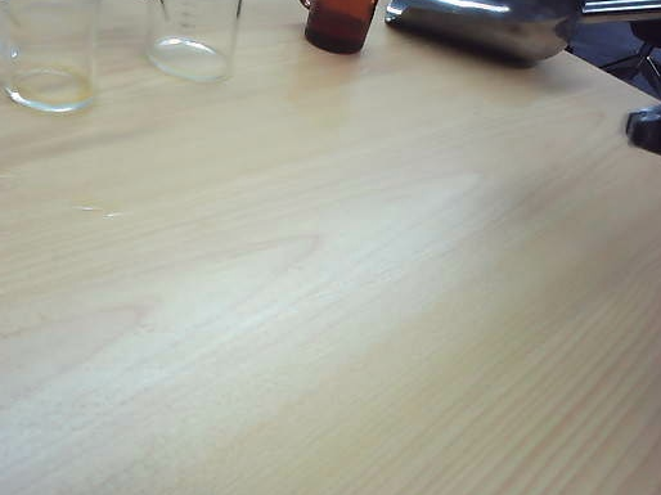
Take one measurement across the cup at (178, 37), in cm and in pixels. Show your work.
True size ≈ 6.2 cm
Edges: (147, 37), (235, 37)
Apparent size = 235 − 147 = 88 px
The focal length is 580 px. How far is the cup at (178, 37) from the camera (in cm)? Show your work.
Distance from the camera = focal length × true size / apparent size = 580 × 6.2 / 88 = 40.9 cm
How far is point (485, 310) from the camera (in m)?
0.28
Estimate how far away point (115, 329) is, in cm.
22.8
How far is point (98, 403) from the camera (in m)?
0.20
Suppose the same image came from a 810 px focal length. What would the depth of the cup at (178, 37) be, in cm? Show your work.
Distance from the camera = focal length × true size / apparent size = 810 × 6.2 / 88 = 57.1 cm
